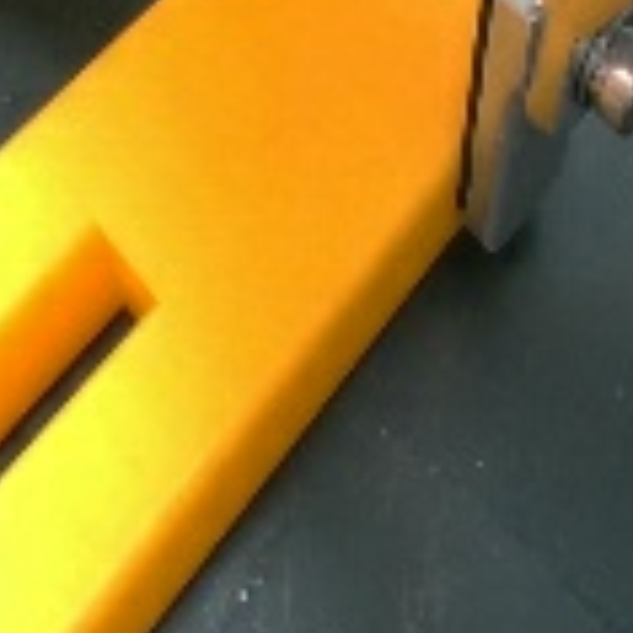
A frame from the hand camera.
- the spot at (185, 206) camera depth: 13.0 cm
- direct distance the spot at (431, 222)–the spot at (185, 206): 3.9 cm
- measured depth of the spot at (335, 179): 13.1 cm
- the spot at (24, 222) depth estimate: 13.0 cm
